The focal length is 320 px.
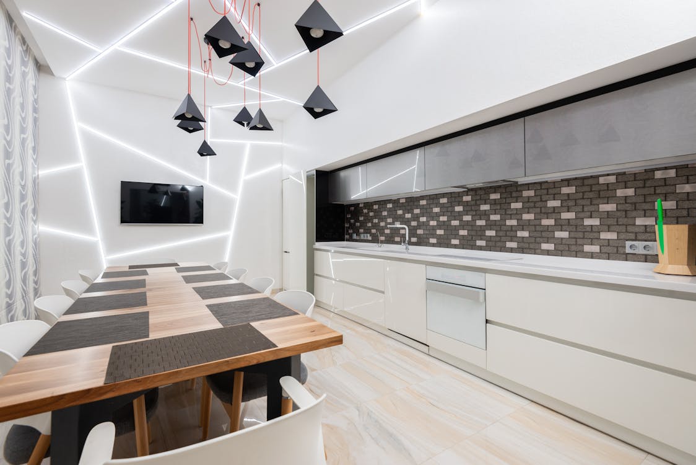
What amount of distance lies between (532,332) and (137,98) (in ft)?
18.0

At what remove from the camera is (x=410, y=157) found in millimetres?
3457

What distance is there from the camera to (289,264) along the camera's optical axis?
534cm

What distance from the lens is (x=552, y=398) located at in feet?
6.78

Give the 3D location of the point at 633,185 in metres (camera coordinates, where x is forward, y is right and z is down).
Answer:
(2.10, 1.85, -0.31)

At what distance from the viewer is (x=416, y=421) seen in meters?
1.95

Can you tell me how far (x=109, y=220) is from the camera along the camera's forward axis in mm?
4391

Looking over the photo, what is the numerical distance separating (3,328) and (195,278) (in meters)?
1.24

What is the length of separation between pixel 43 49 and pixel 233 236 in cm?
305

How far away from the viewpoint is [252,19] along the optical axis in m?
2.94

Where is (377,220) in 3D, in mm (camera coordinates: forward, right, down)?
(4496, 408, -167)

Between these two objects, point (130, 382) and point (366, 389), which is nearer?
point (130, 382)

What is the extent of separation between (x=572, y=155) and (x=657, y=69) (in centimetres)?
58

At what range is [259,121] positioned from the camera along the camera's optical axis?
9.19 ft

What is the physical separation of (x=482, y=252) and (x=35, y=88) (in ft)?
17.5

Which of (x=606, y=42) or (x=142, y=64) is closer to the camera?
(x=606, y=42)

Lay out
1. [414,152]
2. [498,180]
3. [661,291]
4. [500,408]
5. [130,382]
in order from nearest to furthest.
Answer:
[130,382] < [661,291] < [500,408] < [498,180] < [414,152]

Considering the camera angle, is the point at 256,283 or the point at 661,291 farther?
the point at 256,283

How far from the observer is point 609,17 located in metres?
1.78

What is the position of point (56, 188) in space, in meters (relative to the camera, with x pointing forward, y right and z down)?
(4.05, -3.64, -0.54)

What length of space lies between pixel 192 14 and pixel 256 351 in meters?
3.13

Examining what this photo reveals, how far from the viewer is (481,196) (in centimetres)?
310

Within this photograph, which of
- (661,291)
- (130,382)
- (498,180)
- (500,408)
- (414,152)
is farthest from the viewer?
(414,152)
